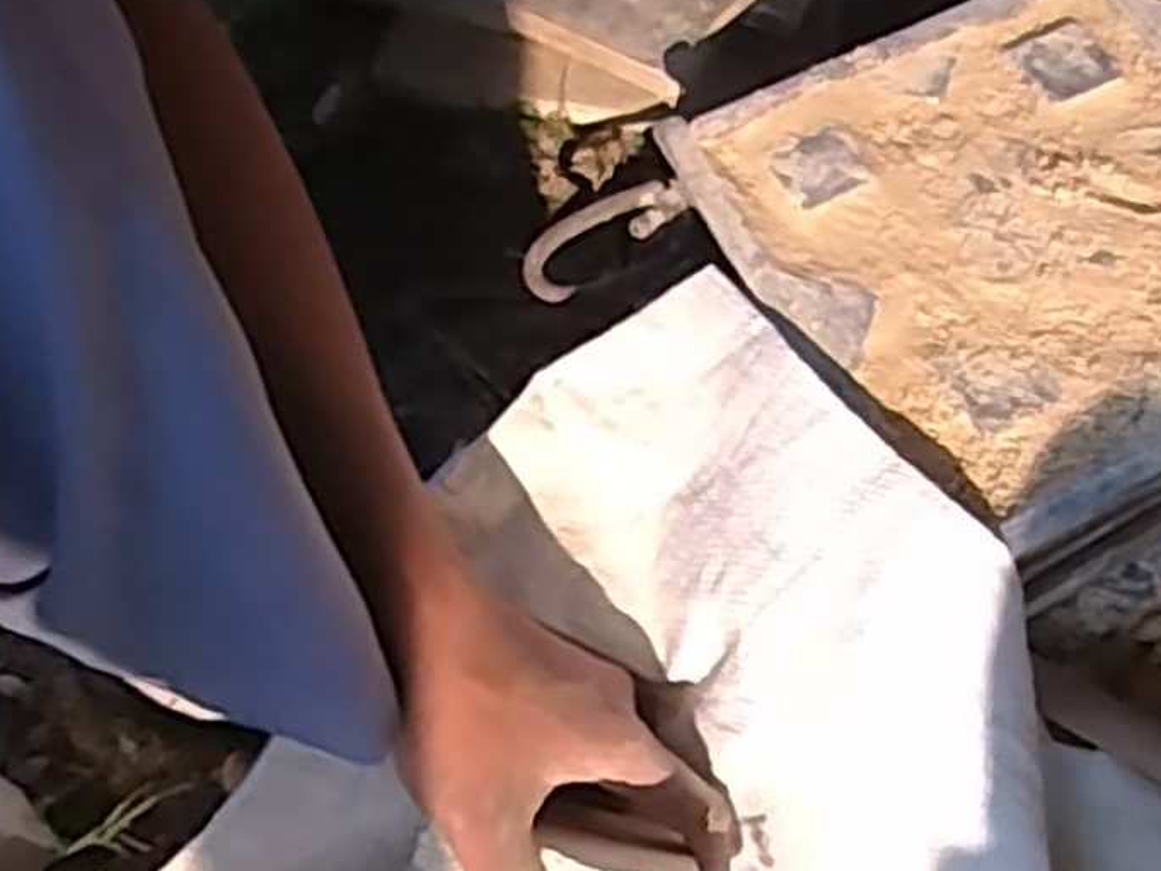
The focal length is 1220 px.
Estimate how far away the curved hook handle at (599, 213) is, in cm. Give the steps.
Edge pixels: (534, 300), (671, 181)
Real size ≈ 8.3 cm
Size in the image = √((671 - 534)² + (300 - 181)²) = 181 px
Depth = focal length · real size / size in the image = 1220 · 8.3 / 181 = 55.9 cm
